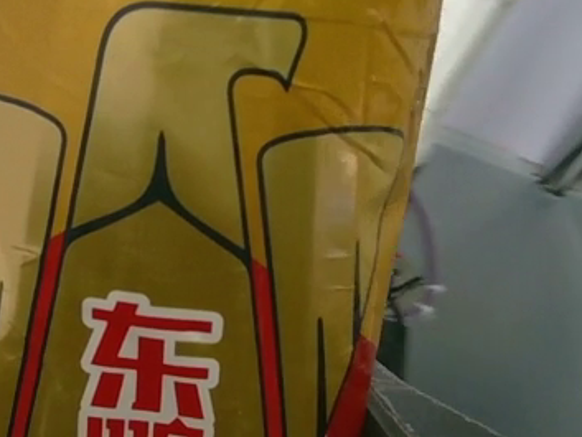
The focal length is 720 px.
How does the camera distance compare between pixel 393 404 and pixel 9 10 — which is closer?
pixel 9 10

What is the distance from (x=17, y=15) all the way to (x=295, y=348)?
1.94 inches

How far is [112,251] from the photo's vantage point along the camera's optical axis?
0.078 metres

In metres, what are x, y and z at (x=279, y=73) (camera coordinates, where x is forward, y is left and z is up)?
(0.076, 0.001, 0.015)

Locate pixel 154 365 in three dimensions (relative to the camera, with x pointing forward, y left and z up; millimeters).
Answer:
(81, 16, -17)

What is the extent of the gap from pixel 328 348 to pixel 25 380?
3.7 cm

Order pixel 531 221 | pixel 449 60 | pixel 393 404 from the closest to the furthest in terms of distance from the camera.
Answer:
pixel 393 404 → pixel 449 60 → pixel 531 221

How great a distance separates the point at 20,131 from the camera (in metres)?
0.077

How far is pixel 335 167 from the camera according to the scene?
81 mm

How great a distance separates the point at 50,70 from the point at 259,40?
0.074 ft

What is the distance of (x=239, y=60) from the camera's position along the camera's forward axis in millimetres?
75

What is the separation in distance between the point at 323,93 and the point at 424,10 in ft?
0.055

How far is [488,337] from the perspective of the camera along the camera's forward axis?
69.7 centimetres

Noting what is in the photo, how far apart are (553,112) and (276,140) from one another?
87.0 centimetres

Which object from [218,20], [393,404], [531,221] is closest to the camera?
[218,20]

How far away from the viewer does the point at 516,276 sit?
774 millimetres

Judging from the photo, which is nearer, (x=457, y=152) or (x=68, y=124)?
(x=68, y=124)

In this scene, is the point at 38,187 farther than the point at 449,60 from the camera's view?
No

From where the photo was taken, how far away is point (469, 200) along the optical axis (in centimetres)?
83.8

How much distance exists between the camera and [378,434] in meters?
0.093

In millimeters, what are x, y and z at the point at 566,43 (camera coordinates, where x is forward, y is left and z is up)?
(839, -293, 188)

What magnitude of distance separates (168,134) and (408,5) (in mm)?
30

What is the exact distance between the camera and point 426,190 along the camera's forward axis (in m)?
0.825
